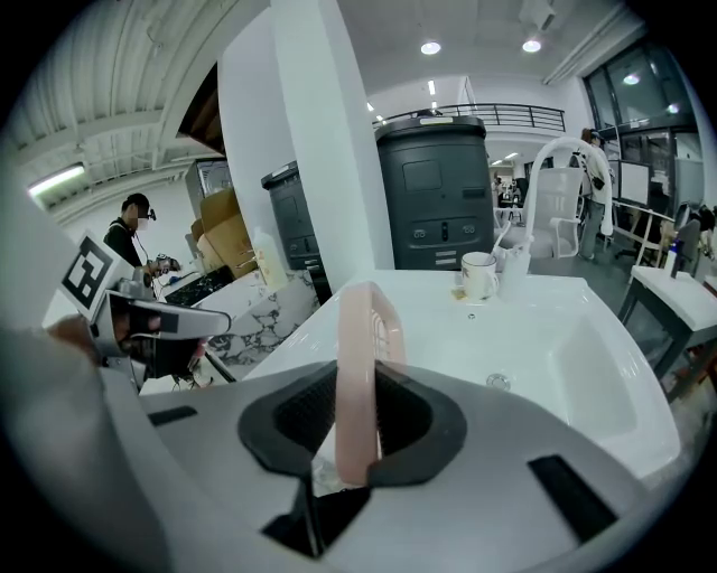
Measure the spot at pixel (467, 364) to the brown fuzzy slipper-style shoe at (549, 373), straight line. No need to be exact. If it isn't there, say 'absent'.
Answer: absent
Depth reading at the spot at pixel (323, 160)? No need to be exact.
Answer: ~448 mm
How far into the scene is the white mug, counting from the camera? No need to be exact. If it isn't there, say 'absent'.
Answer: ~323 mm
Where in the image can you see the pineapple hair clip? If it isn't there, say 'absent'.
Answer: absent
